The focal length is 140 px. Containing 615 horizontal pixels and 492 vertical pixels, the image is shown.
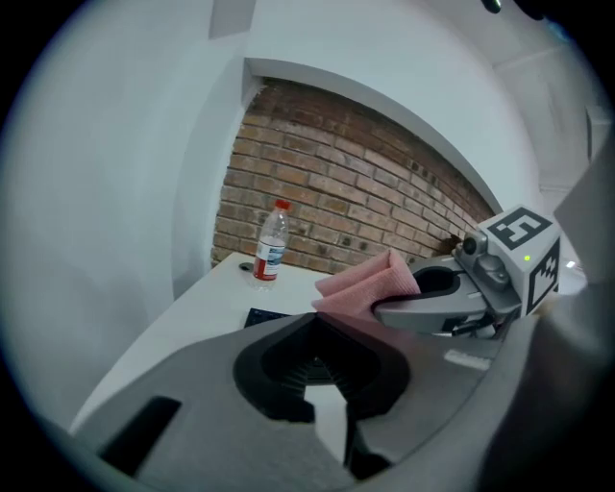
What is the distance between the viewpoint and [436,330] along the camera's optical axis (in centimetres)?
9.0

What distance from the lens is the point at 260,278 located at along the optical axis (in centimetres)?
33.0

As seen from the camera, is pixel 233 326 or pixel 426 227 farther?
pixel 426 227

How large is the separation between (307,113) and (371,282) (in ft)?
2.014

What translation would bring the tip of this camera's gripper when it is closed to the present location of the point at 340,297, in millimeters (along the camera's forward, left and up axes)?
(17, -18, 4)

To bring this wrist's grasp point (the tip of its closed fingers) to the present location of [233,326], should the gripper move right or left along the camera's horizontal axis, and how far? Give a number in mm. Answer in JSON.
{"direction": "left", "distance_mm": 147}

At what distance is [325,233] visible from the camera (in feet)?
1.797

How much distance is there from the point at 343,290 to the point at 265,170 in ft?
1.628

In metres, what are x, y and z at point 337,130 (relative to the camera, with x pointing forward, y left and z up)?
(0.463, -0.098, 0.431)

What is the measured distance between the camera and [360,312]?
0.131m

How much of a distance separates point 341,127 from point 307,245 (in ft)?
1.570

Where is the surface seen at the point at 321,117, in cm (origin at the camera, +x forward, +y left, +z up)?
(44.4, -3.6, 47.6)

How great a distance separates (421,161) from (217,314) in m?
0.904

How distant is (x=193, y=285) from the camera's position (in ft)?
0.884

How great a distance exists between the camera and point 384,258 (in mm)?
119

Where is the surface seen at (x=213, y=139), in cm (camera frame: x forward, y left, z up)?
(33.6, 29.9, 31.7)

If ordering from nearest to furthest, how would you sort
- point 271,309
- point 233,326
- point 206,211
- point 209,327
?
point 209,327
point 233,326
point 271,309
point 206,211

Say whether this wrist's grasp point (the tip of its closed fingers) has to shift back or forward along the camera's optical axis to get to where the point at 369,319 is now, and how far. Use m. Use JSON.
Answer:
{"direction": "forward", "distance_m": 0.023}

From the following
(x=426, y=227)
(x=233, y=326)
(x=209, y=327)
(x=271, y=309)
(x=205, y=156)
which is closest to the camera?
(x=209, y=327)

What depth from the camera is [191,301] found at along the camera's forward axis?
228 mm

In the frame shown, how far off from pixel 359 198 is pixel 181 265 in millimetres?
666

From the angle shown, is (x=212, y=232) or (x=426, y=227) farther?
(x=426, y=227)

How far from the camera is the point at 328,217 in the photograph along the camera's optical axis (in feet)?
1.755

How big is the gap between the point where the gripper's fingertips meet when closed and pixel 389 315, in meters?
0.064

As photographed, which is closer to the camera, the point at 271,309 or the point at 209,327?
the point at 209,327

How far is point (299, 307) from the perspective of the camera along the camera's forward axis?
0.328m

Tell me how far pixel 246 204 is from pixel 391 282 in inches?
20.21
